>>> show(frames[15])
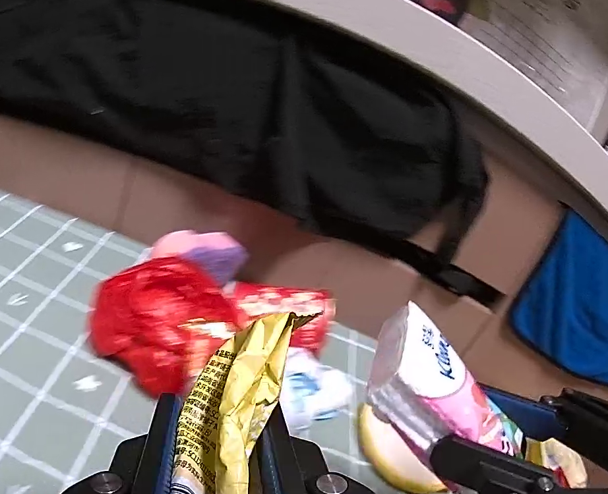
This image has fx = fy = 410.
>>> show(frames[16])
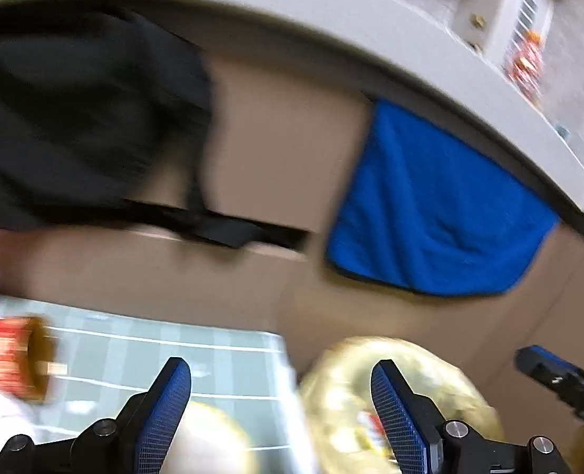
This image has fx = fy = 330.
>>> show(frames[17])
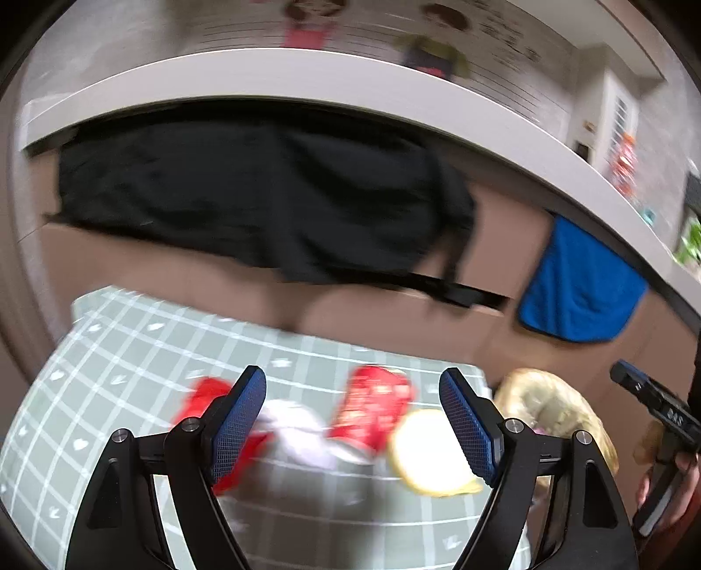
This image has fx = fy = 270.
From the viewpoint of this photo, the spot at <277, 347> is 33 centimeters away.
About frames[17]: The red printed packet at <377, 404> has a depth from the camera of 22 centimeters.
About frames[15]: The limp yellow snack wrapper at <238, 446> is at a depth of 9 centimeters.
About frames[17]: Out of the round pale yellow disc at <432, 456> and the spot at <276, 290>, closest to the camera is the round pale yellow disc at <432, 456>.
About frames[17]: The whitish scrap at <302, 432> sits 23 centimeters from the camera.
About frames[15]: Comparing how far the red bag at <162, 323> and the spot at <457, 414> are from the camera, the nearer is the spot at <457, 414>.
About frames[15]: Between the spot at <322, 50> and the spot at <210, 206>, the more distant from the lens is the spot at <210, 206>.
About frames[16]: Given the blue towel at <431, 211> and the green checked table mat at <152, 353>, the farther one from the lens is the blue towel.
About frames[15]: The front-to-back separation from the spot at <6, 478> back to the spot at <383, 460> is 14 centimeters.
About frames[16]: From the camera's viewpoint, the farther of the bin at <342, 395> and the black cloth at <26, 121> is the bin.
